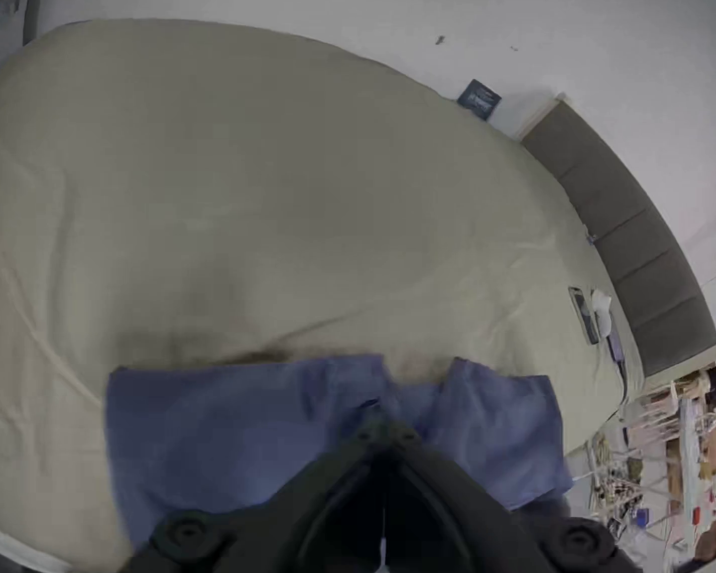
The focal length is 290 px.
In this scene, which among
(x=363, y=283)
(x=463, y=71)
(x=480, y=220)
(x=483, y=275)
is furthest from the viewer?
(x=463, y=71)

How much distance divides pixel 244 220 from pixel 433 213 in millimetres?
265

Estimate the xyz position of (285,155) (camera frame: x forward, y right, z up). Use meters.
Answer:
(0.326, -0.092, 0.162)

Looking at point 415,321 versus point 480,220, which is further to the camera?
point 480,220

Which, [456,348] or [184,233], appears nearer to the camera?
[184,233]

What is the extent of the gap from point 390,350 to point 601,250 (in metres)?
0.912

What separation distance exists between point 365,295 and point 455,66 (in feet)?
3.588

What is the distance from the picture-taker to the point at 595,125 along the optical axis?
1012mm

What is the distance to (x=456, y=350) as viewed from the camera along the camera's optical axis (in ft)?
0.978

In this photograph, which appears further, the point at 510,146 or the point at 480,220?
the point at 510,146

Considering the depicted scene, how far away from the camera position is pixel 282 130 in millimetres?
350

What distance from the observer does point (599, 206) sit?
2.374 ft

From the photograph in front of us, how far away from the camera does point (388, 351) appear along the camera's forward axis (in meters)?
0.258

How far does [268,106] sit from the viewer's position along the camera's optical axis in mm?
369

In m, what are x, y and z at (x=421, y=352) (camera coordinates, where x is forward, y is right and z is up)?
(0.275, 0.063, -0.067)

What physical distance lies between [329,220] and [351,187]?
2.86 inches

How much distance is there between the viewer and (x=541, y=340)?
0.388 m

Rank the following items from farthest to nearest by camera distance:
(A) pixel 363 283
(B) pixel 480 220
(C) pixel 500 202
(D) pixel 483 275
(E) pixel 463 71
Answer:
1. (E) pixel 463 71
2. (C) pixel 500 202
3. (B) pixel 480 220
4. (D) pixel 483 275
5. (A) pixel 363 283

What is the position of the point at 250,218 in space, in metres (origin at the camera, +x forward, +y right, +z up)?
(0.261, -0.104, 0.066)

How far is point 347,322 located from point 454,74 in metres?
1.133

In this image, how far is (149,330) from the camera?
176 mm

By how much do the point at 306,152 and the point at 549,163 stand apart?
107.1cm

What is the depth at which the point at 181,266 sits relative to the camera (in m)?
0.209
